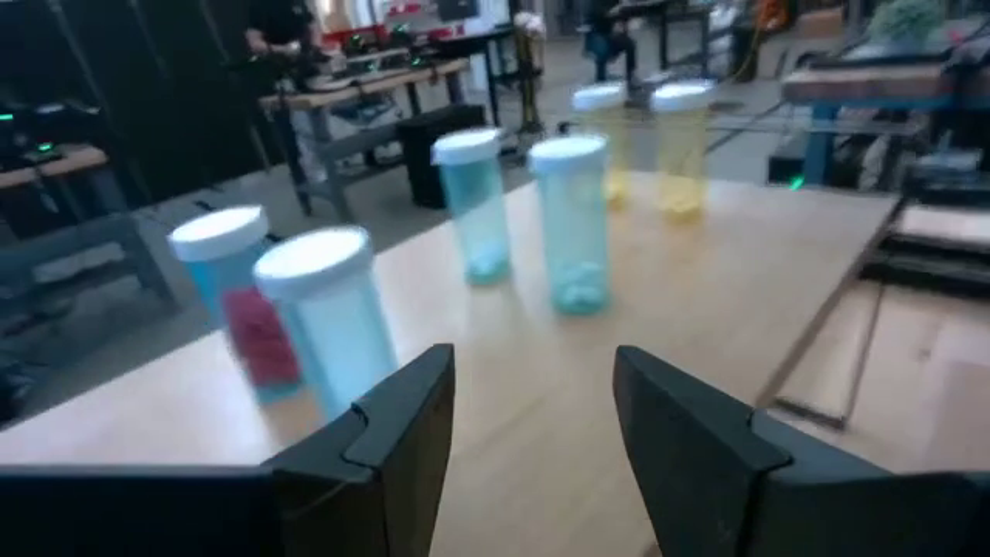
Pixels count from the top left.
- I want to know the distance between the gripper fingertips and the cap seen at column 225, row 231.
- approx. 0.106 m
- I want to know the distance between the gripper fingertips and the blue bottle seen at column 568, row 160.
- approx. 0.081 m
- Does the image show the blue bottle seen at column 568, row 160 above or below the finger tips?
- above
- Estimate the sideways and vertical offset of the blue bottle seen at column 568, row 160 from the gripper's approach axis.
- right by 0.013 m; up by 0.037 m
